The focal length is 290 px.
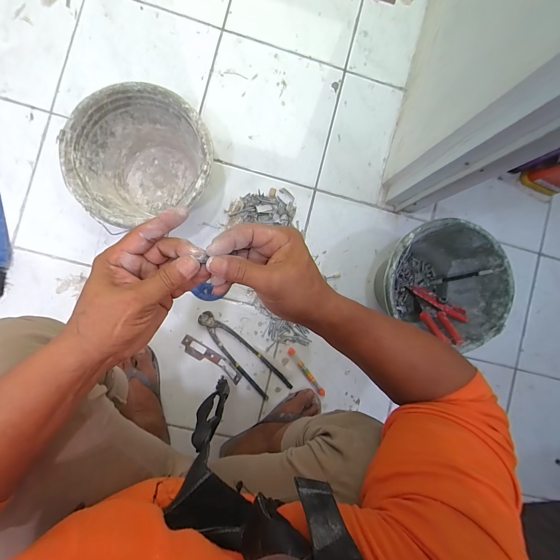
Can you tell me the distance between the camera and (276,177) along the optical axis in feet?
2.227

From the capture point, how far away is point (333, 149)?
27.21 inches

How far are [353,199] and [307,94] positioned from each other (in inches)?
10.50

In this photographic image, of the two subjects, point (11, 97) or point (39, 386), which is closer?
point (39, 386)

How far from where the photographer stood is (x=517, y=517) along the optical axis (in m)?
0.245

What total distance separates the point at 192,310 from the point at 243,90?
0.513 metres

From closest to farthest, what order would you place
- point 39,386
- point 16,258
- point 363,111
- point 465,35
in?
point 39,386
point 465,35
point 16,258
point 363,111

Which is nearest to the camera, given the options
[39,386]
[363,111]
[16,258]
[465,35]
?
[39,386]

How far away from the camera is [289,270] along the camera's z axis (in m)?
0.266

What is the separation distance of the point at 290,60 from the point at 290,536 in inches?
32.98

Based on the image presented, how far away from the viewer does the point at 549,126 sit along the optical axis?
0.342 metres

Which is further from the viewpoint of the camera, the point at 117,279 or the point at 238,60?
the point at 238,60

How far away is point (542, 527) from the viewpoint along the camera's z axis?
2.206 ft

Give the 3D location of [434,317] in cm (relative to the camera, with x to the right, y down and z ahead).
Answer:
(32.1, 7.7, 60.8)

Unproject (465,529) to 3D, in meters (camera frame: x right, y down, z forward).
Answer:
(0.134, 0.180, 0.212)

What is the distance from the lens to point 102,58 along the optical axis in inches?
24.94

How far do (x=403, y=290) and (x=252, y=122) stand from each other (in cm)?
52.2

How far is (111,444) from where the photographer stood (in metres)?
0.344

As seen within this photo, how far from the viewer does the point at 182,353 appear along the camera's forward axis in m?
0.648

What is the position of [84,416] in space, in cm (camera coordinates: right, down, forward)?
(-20.9, 14.5, 31.4)

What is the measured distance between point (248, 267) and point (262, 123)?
53.6 cm

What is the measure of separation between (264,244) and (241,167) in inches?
17.82
